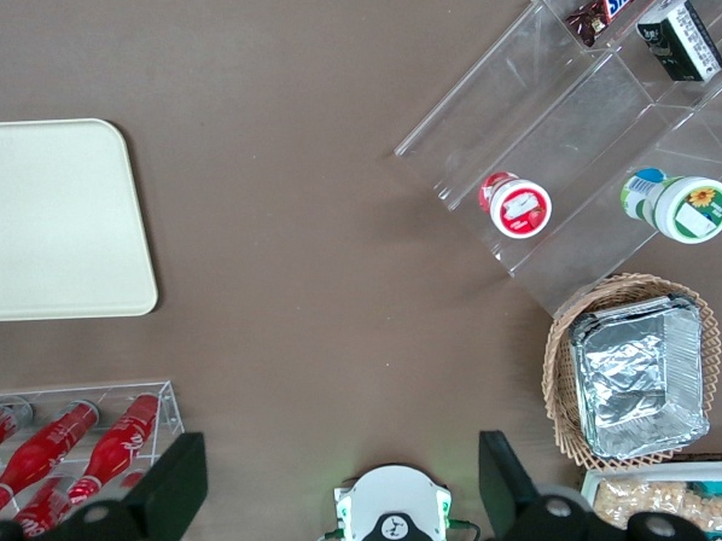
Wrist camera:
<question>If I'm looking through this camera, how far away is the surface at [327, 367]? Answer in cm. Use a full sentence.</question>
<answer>The surface at [327, 367] is at a depth of 69.6 centimeters.</answer>
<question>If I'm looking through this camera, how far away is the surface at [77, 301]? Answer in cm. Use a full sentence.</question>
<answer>The surface at [77, 301] is at a depth of 66.8 centimeters.</answer>
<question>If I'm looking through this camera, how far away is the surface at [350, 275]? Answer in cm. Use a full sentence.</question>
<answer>The surface at [350, 275] is at a depth of 64.5 centimeters.</answer>
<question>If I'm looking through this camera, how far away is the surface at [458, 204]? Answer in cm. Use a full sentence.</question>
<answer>The surface at [458, 204] is at a depth of 60.8 centimeters.</answer>
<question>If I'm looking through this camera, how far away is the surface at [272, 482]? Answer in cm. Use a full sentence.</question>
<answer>The surface at [272, 482] is at a depth of 77.0 centimeters.</answer>
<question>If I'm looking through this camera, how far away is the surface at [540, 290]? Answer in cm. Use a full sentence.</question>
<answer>The surface at [540, 290] is at a depth of 63.6 centimeters.</answer>
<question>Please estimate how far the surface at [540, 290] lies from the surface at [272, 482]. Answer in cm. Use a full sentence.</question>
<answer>distance from the surface at [540, 290] to the surface at [272, 482] is roughly 51.0 centimeters</answer>
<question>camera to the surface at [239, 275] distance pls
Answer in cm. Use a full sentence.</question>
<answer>The distance from the camera to the surface at [239, 275] is 65.0 centimeters.</answer>
